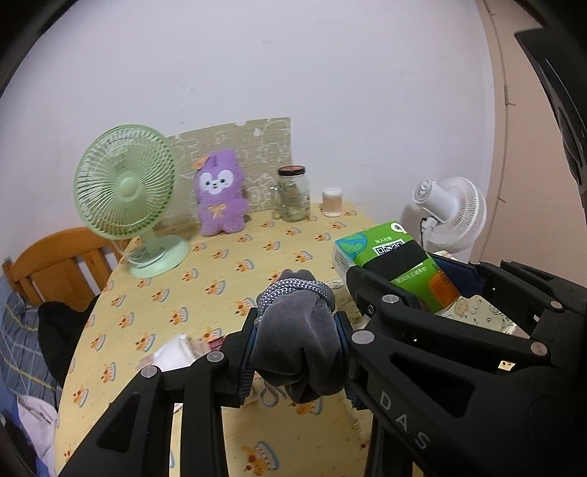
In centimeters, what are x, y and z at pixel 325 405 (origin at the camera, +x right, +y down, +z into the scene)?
(3.2, 16.4, 20.9)

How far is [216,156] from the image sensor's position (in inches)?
21.31

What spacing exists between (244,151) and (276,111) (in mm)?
148

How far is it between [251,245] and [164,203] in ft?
0.71

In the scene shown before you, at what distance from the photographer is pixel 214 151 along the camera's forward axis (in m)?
0.55

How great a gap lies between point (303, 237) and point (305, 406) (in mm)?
378

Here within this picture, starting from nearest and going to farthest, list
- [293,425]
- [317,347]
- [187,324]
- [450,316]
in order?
[317,347]
[293,425]
[450,316]
[187,324]

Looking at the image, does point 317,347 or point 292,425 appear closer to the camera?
point 317,347

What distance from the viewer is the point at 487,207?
86.9 centimetres

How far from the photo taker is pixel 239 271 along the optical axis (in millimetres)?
429

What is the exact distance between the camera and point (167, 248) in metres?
0.48

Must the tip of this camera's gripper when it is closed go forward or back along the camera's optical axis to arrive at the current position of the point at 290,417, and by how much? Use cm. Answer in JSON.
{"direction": "forward", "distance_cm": 6.9}

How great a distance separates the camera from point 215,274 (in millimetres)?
426

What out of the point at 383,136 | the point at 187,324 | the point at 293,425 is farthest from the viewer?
the point at 383,136

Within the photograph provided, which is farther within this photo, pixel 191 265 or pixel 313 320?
pixel 191 265

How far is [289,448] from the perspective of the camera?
0.547 ft

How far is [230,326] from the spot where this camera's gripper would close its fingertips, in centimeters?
21.9

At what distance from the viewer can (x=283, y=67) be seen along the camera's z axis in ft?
1.53

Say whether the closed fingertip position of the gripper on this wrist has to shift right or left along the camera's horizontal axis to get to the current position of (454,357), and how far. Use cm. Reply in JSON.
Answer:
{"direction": "right", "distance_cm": 5.1}

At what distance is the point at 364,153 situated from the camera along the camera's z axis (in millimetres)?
663

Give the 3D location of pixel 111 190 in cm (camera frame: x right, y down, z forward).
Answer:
(-31.5, -11.2, 27.8)

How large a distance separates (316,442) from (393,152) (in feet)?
2.69

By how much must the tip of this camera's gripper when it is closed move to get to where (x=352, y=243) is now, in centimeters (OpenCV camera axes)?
(3.5, -4.3, 0.6)

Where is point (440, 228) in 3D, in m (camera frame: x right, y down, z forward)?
(0.504, -0.098, 0.672)

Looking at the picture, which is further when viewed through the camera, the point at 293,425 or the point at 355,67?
the point at 355,67

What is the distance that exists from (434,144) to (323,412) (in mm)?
942

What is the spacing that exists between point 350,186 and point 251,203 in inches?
12.87
